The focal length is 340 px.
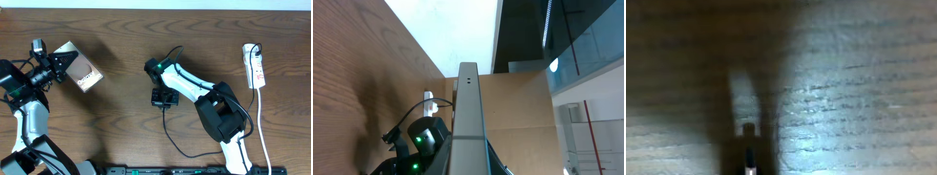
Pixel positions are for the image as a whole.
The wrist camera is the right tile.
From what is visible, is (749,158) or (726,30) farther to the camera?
(749,158)

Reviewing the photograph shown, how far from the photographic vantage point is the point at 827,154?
0.08 m

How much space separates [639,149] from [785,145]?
0.03 metres

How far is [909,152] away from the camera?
3.32 inches

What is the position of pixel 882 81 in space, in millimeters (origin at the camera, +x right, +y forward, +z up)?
(19, 69, 1)

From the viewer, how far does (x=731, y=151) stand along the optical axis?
0.255ft

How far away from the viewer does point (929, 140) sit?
0.08 metres

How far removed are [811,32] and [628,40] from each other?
31 millimetres

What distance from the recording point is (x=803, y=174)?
86 millimetres

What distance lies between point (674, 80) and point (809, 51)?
0.084ft

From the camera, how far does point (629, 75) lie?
6.1cm

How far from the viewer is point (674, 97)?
2.59 inches

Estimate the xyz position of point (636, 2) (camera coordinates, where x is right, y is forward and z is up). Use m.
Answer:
(-0.023, 0.053, 0.013)

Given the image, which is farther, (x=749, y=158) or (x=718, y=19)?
(x=749, y=158)

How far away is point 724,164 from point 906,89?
4.3 cm

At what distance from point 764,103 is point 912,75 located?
0.095 ft

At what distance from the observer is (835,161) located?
0.08 meters

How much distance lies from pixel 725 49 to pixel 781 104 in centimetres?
1.7

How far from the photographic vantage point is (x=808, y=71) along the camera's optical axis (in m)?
0.07

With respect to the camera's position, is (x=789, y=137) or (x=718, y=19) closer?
(x=718, y=19)

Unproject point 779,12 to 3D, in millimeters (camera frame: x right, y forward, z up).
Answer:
(0, 57, 12)
